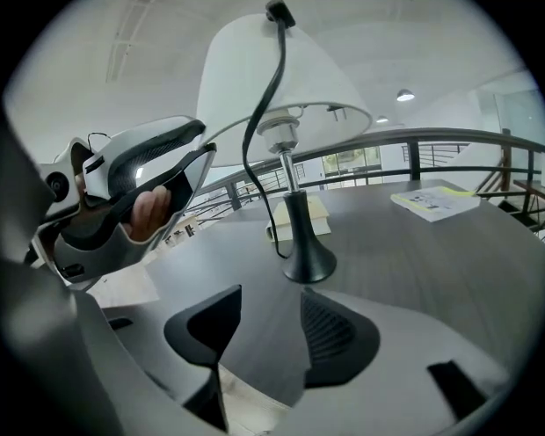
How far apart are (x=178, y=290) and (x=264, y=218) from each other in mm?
401

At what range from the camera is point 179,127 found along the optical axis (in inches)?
3.42

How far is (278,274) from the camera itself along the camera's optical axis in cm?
24.0

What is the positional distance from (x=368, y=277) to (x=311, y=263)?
95 millimetres

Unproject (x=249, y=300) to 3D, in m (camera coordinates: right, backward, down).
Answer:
(-0.039, -0.200, 0.138)

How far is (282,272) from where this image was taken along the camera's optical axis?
0.243 metres

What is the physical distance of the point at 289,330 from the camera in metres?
0.137

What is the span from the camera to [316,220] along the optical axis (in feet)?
1.038

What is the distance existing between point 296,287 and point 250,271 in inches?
4.34

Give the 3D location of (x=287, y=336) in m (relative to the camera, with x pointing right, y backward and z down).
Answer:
(0.017, -0.131, 0.146)

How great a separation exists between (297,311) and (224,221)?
62.6 cm

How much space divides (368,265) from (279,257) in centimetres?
17.7

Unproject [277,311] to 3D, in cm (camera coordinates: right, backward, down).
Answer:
(0.7, -16.8, 13.5)

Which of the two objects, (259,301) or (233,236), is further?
(233,236)

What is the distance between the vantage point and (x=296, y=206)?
0.186 meters

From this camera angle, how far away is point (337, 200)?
520 mm

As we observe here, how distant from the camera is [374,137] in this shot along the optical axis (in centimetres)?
55.8

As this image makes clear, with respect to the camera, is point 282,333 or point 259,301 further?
point 259,301

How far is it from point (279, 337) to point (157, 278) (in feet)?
1.376

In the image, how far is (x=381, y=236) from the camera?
23.9 centimetres

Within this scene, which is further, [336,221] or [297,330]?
[336,221]

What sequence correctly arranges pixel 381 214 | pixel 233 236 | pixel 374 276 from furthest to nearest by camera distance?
pixel 233 236 > pixel 381 214 > pixel 374 276

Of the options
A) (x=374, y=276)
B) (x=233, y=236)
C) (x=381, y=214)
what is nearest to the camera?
(x=374, y=276)
